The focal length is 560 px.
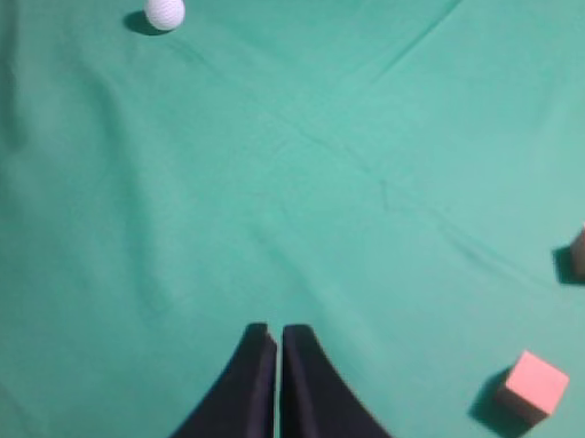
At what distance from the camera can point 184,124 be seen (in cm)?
53.4

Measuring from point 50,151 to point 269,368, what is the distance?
0.480 metres

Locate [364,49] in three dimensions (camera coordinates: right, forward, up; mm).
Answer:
(76, 589, 179)

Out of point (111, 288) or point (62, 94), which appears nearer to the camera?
point (111, 288)

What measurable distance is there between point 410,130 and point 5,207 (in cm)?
36.8

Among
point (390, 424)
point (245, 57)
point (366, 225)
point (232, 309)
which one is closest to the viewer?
point (390, 424)

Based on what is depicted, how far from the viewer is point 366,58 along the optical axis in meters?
0.581

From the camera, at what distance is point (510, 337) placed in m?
0.418

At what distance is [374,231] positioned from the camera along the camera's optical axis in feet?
1.539

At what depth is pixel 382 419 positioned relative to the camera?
1.272ft

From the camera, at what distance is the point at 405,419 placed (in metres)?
0.388

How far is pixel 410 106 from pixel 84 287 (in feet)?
1.107

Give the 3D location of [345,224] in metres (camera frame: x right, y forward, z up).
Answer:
(0.044, 0.472, -0.005)

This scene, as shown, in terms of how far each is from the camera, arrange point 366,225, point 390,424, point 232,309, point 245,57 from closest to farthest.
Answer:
point 390,424 < point 232,309 < point 366,225 < point 245,57

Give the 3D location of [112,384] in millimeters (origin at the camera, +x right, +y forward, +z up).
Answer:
(-126, 397, -116)

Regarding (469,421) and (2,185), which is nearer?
(469,421)

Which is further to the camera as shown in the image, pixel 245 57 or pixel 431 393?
pixel 245 57

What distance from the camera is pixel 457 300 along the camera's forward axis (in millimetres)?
435

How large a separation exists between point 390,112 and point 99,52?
1.033ft

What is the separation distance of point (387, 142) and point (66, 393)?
33.6 cm

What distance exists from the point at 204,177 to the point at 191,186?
0.047 feet

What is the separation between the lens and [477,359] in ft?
1.343

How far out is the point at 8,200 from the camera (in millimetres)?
484
